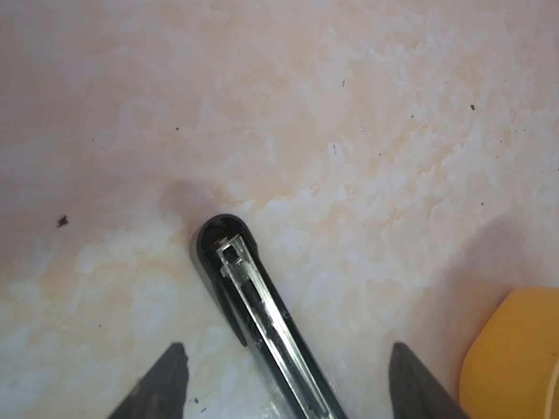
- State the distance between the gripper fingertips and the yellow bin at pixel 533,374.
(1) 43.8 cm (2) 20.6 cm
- 2
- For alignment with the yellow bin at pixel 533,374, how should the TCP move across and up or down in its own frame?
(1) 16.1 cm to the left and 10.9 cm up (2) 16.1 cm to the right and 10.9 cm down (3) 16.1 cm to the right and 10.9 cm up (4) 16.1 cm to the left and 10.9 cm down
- 2
